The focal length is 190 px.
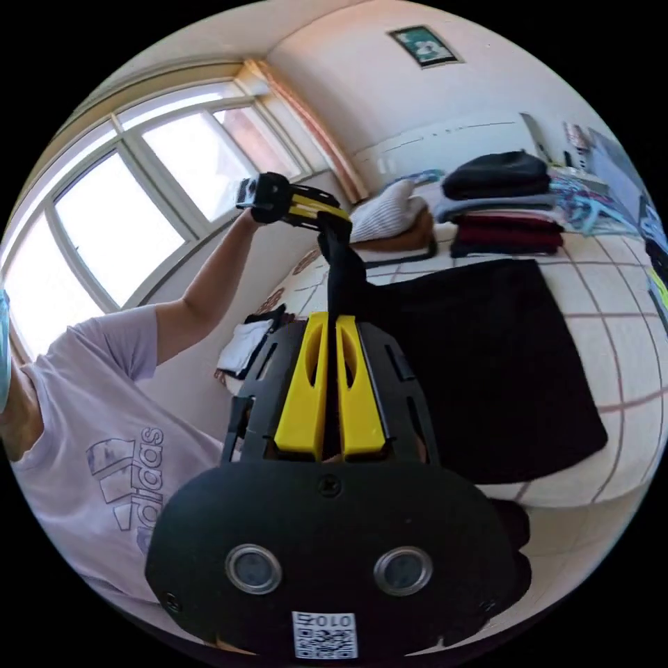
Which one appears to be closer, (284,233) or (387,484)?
(387,484)

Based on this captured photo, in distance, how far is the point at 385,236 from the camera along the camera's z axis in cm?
58.2

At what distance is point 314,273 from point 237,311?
50.8 cm

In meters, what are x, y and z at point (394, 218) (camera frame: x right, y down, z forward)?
(0.180, -0.379, 0.510)

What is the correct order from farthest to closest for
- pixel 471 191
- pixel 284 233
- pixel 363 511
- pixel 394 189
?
pixel 284 233 > pixel 394 189 > pixel 471 191 > pixel 363 511

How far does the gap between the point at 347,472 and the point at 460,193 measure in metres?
0.61

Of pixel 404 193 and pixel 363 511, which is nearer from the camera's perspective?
pixel 363 511

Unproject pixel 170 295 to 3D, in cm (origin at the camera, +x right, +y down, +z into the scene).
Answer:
(-88.0, -25.6, 80.5)

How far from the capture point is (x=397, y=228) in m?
0.54

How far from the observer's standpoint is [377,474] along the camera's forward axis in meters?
0.05

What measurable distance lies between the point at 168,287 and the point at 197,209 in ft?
1.97

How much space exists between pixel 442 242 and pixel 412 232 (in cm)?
15.3

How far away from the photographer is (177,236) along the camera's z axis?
0.89 meters

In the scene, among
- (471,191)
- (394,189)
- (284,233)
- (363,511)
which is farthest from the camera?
(284,233)

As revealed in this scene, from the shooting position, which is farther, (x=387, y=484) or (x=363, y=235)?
(x=363, y=235)

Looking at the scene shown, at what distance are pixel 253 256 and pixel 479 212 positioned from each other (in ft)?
3.98

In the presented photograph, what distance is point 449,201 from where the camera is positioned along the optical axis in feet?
1.27

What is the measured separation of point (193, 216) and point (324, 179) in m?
1.29

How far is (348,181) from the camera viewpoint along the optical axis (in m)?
1.57

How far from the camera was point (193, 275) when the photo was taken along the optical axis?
0.89 m

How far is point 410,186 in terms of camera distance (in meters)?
0.55

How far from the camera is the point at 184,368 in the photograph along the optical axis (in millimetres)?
843

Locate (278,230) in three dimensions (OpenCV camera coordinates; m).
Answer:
(-0.404, -0.804, 1.232)
